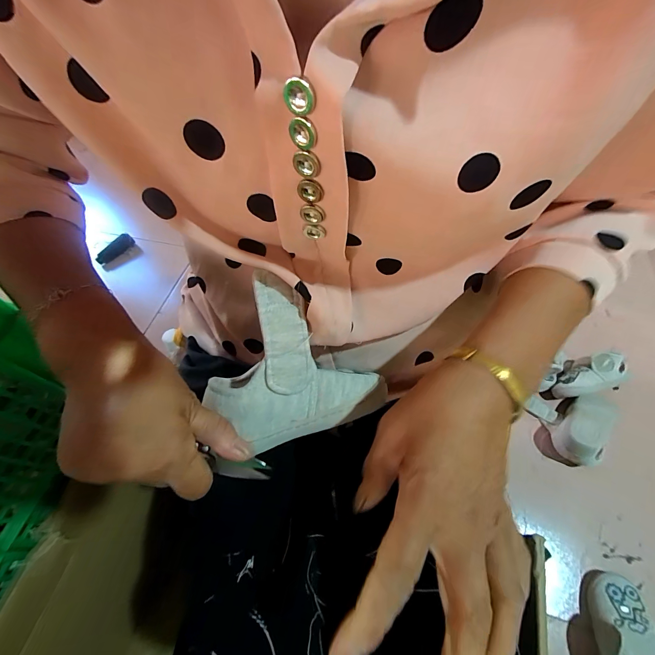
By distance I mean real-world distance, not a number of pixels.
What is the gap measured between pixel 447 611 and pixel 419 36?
0.788 feet

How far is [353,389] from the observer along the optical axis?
251 mm

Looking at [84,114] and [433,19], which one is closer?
[433,19]

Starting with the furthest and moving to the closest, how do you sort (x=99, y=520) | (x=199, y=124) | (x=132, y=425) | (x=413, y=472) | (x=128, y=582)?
(x=128, y=582)
(x=99, y=520)
(x=132, y=425)
(x=413, y=472)
(x=199, y=124)

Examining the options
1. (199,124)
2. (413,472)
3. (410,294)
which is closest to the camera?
(199,124)

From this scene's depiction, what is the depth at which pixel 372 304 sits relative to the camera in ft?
0.802

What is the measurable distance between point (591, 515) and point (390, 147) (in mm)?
755

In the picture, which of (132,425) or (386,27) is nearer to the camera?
(386,27)

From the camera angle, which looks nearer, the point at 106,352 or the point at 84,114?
the point at 84,114

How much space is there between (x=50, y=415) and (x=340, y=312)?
1.181 feet

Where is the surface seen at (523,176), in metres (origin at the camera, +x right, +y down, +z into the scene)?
(0.088, -0.068, 0.147)

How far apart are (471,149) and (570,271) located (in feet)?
0.398

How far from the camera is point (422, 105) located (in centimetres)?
12.8

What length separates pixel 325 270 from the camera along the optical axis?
0.758ft

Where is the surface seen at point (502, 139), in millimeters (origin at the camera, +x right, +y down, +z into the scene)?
(72, -78, 135)

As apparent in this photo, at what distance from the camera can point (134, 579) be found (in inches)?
19.74

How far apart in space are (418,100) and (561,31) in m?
0.052

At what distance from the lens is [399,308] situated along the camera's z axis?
0.248 m

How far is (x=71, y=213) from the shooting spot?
26.2 cm

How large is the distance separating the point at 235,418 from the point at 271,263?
112 mm

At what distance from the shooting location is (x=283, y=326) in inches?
8.95

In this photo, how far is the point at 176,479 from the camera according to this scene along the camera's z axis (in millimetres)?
201

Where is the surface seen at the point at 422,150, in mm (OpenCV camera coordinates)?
(40, -73, 136)
